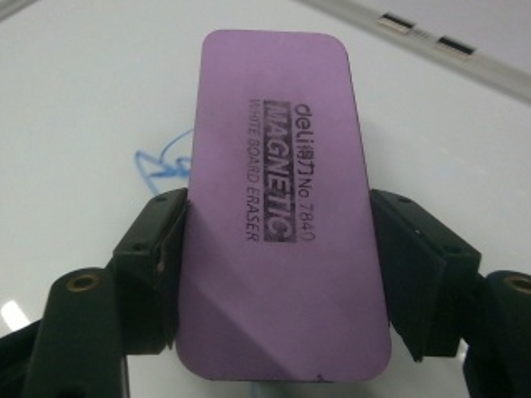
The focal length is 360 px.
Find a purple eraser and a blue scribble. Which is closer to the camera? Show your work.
Purple eraser: at (282, 310), depth ~ 7.6 cm
Blue scribble: at (170, 168), depth ~ 16.8 cm
Comparison: 7.6 < 16.8
Answer: purple eraser
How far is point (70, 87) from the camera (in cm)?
19.8
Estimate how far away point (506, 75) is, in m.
0.177
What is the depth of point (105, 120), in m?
0.185
